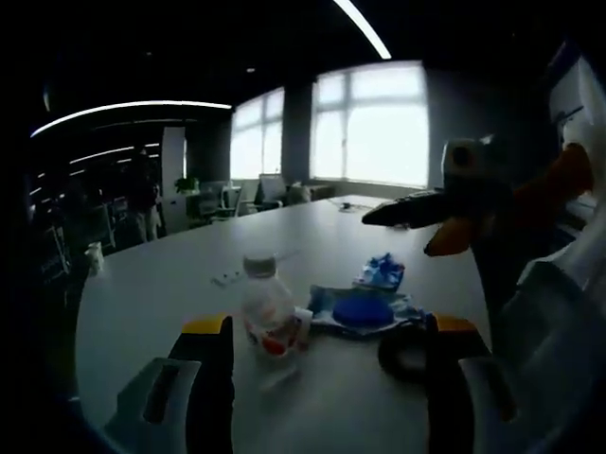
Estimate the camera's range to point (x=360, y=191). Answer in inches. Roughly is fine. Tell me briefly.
Point (x=360, y=191) lies at roughly 104 in from the camera.
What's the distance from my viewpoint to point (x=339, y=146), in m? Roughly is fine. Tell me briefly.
In camera coordinates, point (x=339, y=146) has a depth of 2.65 m.
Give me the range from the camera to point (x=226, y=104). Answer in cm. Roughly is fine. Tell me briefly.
The distance from the camera to point (x=226, y=104) is 342 cm.
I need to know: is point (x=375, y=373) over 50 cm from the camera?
nope
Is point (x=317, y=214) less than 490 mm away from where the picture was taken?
nope
